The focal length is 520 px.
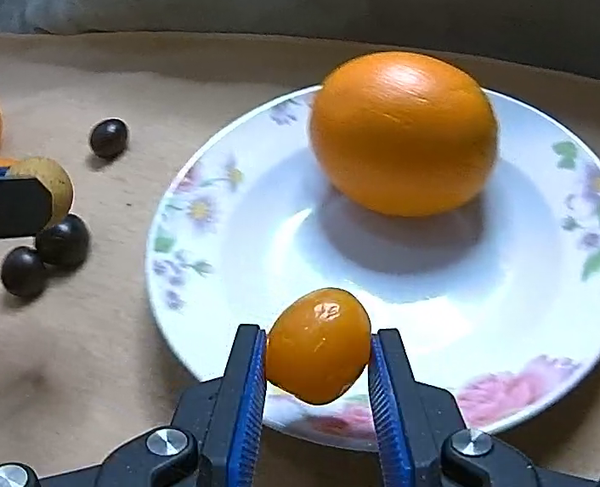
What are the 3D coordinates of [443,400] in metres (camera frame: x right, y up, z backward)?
(0.027, -0.030, -0.094)

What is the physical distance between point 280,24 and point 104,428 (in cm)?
23.8

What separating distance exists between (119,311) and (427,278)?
0.416ft

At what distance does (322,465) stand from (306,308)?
0.07 meters

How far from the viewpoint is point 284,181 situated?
0.758 feet

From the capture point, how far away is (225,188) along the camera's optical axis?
8.70 inches

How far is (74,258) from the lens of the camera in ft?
0.75

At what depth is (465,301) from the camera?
0.19 meters

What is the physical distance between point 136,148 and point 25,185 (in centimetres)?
14.7

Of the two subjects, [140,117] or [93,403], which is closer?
[93,403]

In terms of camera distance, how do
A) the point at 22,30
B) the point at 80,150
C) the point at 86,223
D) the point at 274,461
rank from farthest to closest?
the point at 22,30, the point at 80,150, the point at 86,223, the point at 274,461

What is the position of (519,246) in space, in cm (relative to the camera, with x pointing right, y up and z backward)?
(8.6, -0.2, -19.3)

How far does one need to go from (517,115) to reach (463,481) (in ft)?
0.60

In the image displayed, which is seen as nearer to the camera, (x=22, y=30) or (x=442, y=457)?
(x=442, y=457)

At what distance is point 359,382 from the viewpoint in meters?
0.16

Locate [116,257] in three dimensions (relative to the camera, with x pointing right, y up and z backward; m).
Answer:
(-0.085, -0.007, -0.232)

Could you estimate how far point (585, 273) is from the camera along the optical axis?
16.3cm

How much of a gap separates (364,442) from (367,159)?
99 mm

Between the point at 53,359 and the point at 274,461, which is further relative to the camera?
the point at 53,359

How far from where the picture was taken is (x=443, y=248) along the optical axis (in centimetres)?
20.4

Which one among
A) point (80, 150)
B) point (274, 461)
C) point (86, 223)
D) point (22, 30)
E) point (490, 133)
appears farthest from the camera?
point (22, 30)

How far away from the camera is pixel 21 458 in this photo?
6.63 inches

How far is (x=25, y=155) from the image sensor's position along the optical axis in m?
0.30
